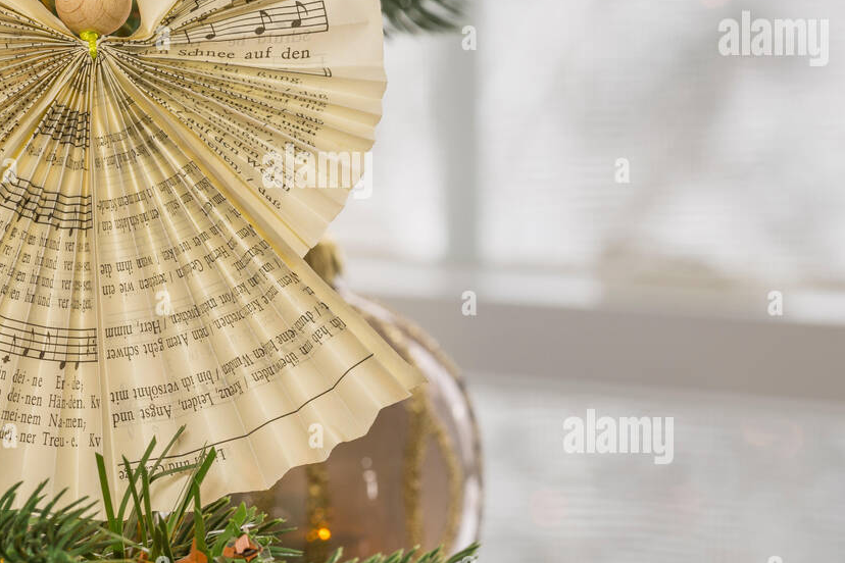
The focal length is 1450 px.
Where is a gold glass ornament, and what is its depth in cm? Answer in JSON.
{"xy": [391, 458], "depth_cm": 33.7}
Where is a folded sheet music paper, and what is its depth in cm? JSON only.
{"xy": [103, 181], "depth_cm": 24.8}
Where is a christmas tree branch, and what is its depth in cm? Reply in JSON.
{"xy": [46, 543], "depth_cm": 22.6}
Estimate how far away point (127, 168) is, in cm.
24.8
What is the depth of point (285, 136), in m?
0.25
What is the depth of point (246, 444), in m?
0.25
